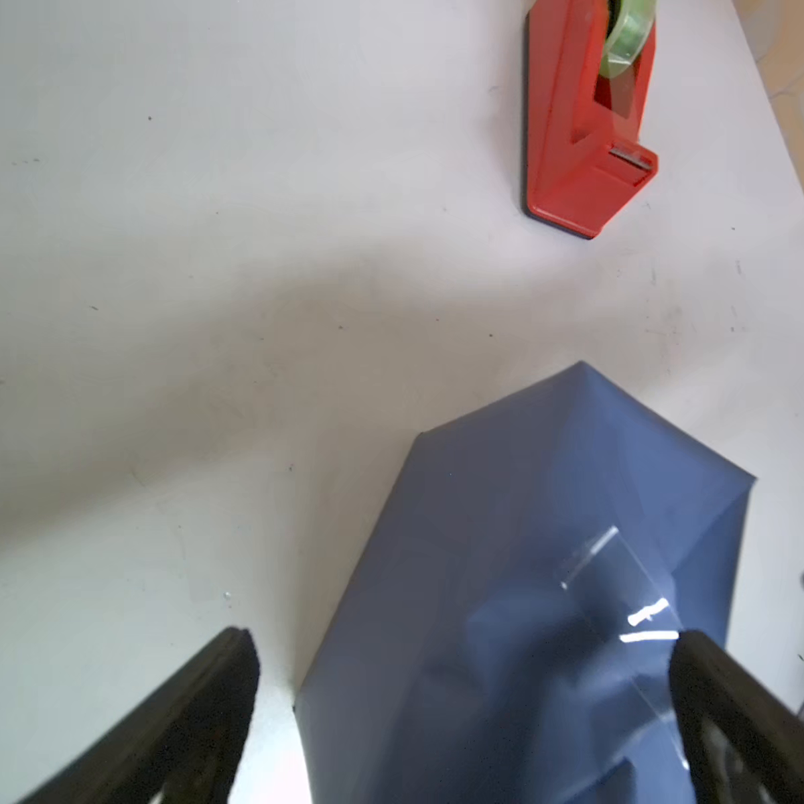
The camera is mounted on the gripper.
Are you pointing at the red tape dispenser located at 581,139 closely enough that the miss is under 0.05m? No.
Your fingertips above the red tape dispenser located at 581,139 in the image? No.
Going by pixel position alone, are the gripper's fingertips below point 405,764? No.
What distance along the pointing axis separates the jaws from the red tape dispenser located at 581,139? Around 0.23m forward.
